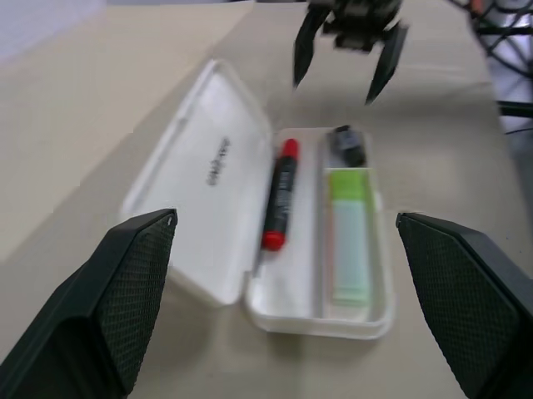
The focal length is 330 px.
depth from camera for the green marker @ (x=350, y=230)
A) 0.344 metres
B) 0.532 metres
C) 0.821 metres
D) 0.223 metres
D
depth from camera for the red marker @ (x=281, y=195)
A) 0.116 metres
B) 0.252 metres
B
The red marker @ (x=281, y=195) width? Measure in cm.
1.7 centimetres
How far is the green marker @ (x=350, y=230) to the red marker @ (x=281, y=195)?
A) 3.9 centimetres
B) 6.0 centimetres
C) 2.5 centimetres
B
